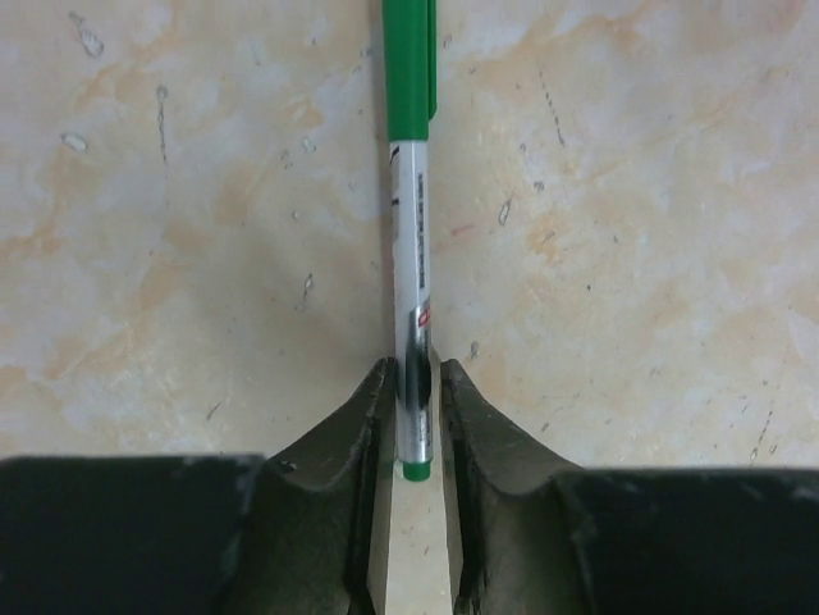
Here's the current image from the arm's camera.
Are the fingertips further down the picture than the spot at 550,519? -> No.
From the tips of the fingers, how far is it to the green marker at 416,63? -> The distance from the fingertips to the green marker at 416,63 is 3.3 in.
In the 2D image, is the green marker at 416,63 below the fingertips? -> No.
